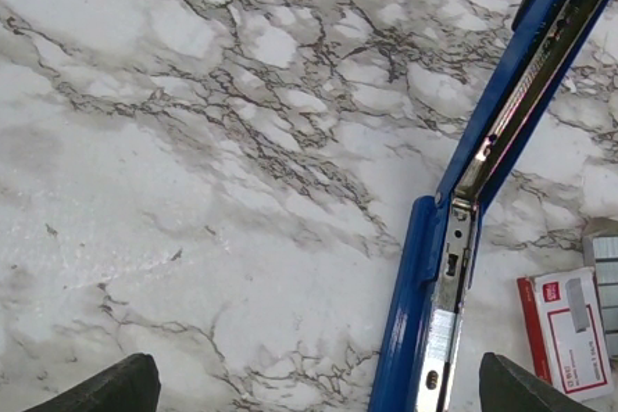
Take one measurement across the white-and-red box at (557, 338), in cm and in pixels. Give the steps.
Actual size ≈ 3.9 cm
Opposite edges: (531, 343), (602, 330)
Size in pixels = √((602 - 531)² + (343 - 330)²) = 72 px
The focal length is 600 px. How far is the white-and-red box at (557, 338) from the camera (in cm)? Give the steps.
Distance = focal length × actual size / size in pixels = 600 × 3.9 / 72 = 32.5 cm
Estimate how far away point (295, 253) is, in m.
0.294
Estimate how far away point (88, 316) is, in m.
0.268
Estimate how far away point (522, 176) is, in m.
0.331
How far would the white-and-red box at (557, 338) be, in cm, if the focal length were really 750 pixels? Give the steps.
Distance = focal length × actual size / size in pixels = 750 × 3.9 / 72 = 40.6 cm
